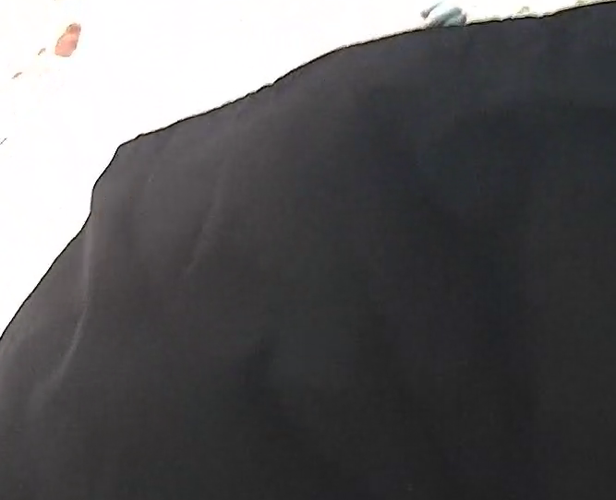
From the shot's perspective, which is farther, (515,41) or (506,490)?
(515,41)

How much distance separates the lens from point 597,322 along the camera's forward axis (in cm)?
11.6

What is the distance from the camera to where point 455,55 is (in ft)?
0.580

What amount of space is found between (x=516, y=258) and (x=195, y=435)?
90 mm

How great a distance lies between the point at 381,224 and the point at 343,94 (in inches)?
2.18

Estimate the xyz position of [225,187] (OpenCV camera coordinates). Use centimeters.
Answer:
(-2.7, -2.1, 18.7)

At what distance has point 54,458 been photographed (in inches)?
6.20

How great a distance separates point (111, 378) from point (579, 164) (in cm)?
14.3

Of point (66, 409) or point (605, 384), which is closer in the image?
point (605, 384)

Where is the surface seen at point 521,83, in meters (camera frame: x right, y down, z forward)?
(0.059, -0.052, 0.159)

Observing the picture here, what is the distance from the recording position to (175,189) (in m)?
0.203

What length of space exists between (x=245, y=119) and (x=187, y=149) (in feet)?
0.085

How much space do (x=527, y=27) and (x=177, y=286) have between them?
13.7 cm

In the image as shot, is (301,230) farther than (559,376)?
Yes

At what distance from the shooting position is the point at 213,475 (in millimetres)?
132

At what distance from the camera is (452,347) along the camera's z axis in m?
0.127

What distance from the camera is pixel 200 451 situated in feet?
0.448

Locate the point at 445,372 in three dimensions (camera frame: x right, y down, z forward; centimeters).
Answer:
(3.1, 2.7, 12.5)

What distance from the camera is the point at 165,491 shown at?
5.31 inches

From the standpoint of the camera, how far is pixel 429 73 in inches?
6.90

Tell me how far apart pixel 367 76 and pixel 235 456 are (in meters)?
0.123
